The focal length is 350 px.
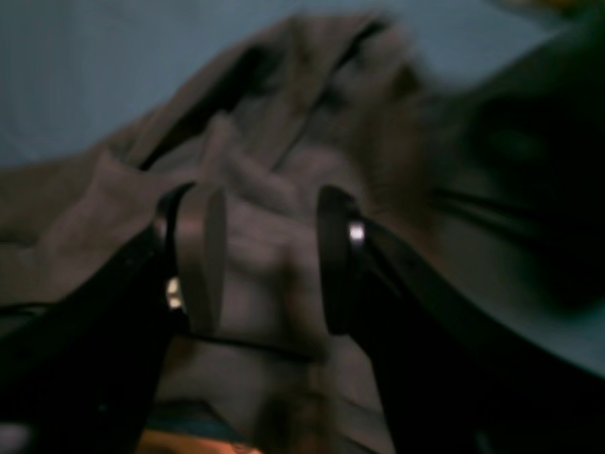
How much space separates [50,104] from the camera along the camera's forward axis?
0.784 feet

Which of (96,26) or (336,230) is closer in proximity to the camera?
(336,230)

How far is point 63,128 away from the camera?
0.771 ft

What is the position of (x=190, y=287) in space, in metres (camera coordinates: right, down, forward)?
(-0.028, 0.015, 0.082)

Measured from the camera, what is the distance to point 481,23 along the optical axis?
0.539 feet

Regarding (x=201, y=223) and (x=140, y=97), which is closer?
(x=201, y=223)

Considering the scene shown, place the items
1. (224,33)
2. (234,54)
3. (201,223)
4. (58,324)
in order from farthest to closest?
1. (224,33)
2. (234,54)
3. (201,223)
4. (58,324)

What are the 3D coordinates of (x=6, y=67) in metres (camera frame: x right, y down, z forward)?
(-0.237, -0.128, 0.252)

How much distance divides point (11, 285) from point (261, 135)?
0.688 feet

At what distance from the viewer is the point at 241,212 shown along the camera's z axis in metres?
0.168

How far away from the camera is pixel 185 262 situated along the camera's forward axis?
0.263ft

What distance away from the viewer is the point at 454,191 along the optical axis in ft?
0.547

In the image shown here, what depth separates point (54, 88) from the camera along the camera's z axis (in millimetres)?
238

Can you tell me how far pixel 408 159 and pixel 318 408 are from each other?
125 mm

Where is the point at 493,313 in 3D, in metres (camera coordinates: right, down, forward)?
(0.085, 0.039, 0.164)

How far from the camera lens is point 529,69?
160 millimetres

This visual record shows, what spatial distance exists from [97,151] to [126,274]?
0.166 metres

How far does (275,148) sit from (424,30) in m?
0.089

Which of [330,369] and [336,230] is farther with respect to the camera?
[330,369]

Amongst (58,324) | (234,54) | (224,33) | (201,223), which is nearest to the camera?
(58,324)

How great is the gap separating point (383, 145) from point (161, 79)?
0.484 ft

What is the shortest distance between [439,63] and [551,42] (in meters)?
0.044

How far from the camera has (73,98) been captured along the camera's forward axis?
232mm
